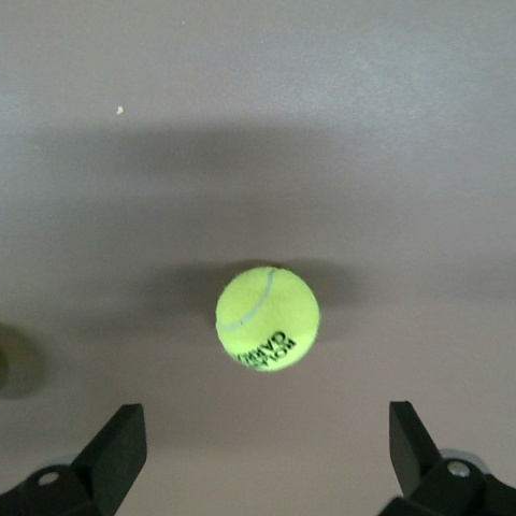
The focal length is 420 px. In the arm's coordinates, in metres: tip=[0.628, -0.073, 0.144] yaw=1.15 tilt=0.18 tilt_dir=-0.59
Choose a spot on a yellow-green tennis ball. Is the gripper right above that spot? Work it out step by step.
Yellow-green tennis ball: at (267, 309)
Going straight down, the gripper lands at: (279, 315)
Offset right in the picture ~ -0.007 m
Offset up in the picture ~ 0.003 m
Picture right, in the arm's axes = (cos(yaw), sin(yaw)) = (cos(1.15), sin(1.15)) = (0.408, 0.913)
Picture up, in the arm's axes = (-sin(yaw), cos(yaw)) = (-0.913, 0.408)
Move = offset right * picture right + offset up * picture up = -0.007 * (0.408, 0.913) + 0.003 * (-0.913, 0.408) = (-0.006, -0.005) m
Target = tip + move = (0.628, -0.073) + (-0.006, -0.005) = (0.622, -0.078) m
Length of the move = sqrt((-0.006)**2 + (-0.005)**2) = 0.008 m
Lined up (within 0.02 m)? 0.008 < 0.02, so yes
